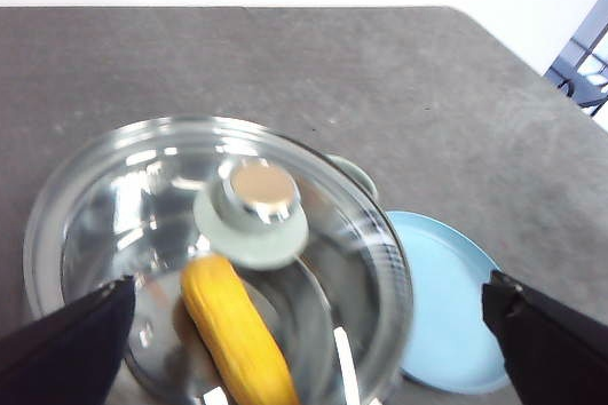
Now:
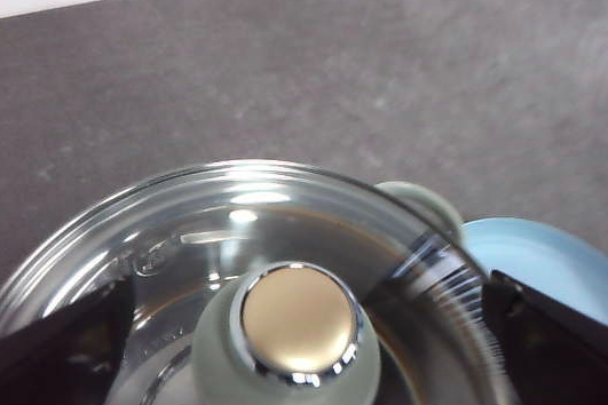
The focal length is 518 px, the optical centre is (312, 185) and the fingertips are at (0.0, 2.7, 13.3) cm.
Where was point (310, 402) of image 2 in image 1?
[262, 241]
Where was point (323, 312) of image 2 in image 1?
[276, 189]
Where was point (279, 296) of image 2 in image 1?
[253, 176]
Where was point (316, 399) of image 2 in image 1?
[265, 240]
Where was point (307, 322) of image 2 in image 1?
[267, 191]
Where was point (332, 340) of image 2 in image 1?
[279, 201]
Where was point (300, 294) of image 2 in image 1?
[265, 178]
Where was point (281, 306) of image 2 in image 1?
[253, 181]
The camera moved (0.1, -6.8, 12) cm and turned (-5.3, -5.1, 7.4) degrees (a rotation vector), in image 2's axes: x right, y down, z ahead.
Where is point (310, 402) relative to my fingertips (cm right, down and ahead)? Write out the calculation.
Same point in image 1: (262, 241)
Lens distortion: small
Corrected for the turn = (262, 241) rotated by (5.3, 5.1, -7.4) degrees = (313, 196)
Disparity in y = 196 - 402 = -206 px
Pixels from centre = 196 - 185 = 11 px
Depth = (focal length × move down - pixels from centre × move ahead) / disparity = (518 × (-6.8) - 11 × 12) / (-206) = (-3522.4 - 132) / (-206) = -3654.4 / (-206) = 17.7 cm
Right of the camera = (x - centre x) × depth / focal length = (310 - 312) × 17.7 / 518 = -0.1 cm
Down from the camera = (y - centre y) × depth / focal length = (402 - 185) × 17.7 / 518 = 7.4 cm
From the fingertips = (right, down, depth) - fingertips = (-0.1, 7.4, 17.7) - (0.0, 2.7, 13.3) = (-0.1, 4.7, 4.4) cm
Is that point where the fingertips would close? no
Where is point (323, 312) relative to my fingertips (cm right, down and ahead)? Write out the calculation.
Same point in image 1: (276, 189)
Lens distortion: small
Corrected for the turn = (276, 189) rotated by (5.3, 5.1, -7.4) degrees = (320, 143)
Disparity in y = 143 - 312 = -169 px
Pixels from centre = 143 - 185 = -42 px
Depth = (focal length × move down - pixels from centre × move ahead) / disparity = (518 × (-6.8) - (-42) × 12) / (-169) = (-3522.4 - (-504)) / (-169) = -3018.4 / (-169) = 17.9 cm
Right of the camera = (x - centre x) × depth / focal length = (323 - 312) × 17.9 / 518 = 0.4 cm
Down from the camera = (y - centre y) × depth / focal length = (312 - 185) × 17.9 / 518 = 4.4 cm
From the fingertips = (right, down, depth) - fingertips = (0.4, 4.4, 17.9) - (0.0, 2.7, 13.3) = (0.4, 1.7, 4.6) cm
Is that point where the fingertips would close? no
